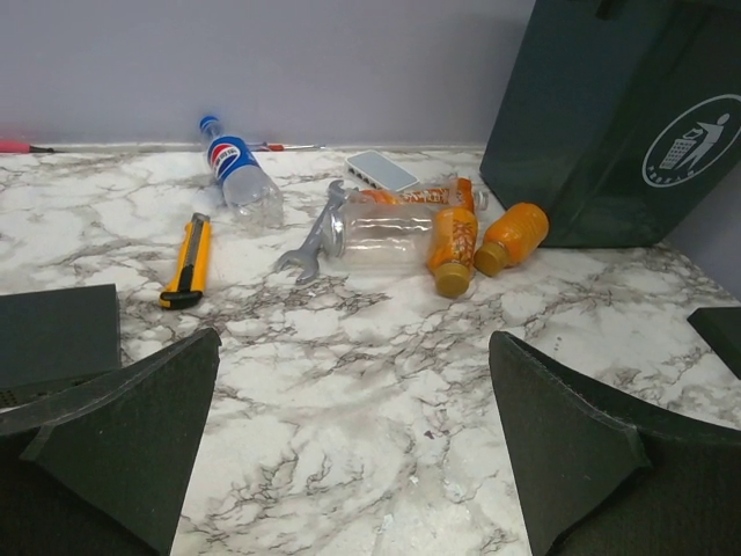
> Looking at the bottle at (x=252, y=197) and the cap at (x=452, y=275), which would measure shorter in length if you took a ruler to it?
the cap
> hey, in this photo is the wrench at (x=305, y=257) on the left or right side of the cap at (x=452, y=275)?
left
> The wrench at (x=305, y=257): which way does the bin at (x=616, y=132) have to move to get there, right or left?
left
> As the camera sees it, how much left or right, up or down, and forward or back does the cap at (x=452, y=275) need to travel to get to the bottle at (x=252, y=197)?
0.24 metres to the left; 0.10 metres up; 0.03 metres forward
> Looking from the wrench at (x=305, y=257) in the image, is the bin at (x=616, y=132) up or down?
up
